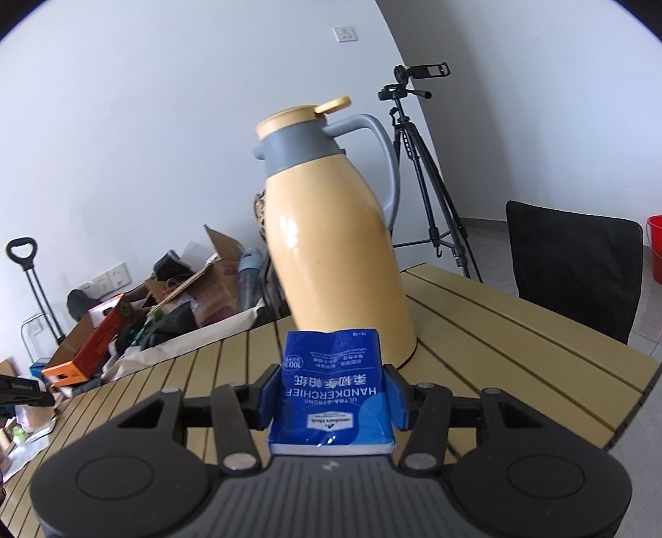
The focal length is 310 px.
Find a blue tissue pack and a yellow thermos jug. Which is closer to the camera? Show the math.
Blue tissue pack: pixel (332, 409), depth ≈ 10.9 cm
Yellow thermos jug: pixel (327, 226), depth ≈ 29.6 cm
Depths: 10.9 < 29.6
Closer: blue tissue pack
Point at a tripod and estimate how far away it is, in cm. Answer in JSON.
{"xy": [408, 135], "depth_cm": 89.6}
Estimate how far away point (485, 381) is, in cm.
28.4
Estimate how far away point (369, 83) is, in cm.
107.5
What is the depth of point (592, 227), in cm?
34.7
